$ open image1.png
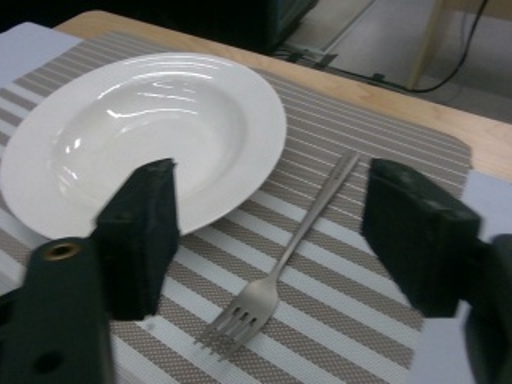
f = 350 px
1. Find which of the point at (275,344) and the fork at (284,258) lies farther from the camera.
The fork at (284,258) is the more distant one.
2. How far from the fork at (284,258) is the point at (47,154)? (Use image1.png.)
The distance is about 19.6 centimeters.
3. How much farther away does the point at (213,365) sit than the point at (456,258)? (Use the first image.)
It's 11.5 centimeters deeper.
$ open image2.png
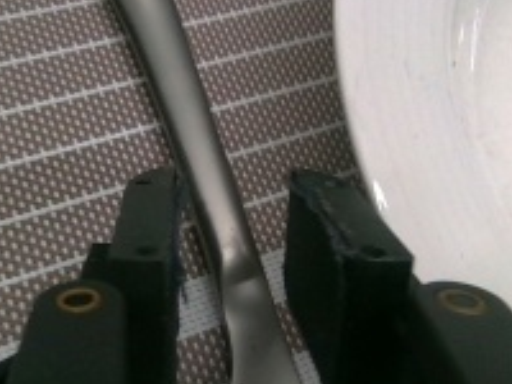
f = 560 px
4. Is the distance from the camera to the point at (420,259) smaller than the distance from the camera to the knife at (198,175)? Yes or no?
yes
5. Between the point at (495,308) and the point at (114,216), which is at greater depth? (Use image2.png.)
The point at (114,216) is the more distant one.
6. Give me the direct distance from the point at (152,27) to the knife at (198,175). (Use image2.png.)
They're about 4.0 centimeters apart.
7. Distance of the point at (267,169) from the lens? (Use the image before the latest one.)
23.2 centimeters or so.
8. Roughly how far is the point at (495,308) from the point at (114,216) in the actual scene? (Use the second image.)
Best guess: 7.8 centimeters.
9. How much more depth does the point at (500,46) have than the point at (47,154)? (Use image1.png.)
Close to 144.9 centimeters.
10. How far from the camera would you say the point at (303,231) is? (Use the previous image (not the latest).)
Estimated at 23.8 centimeters.
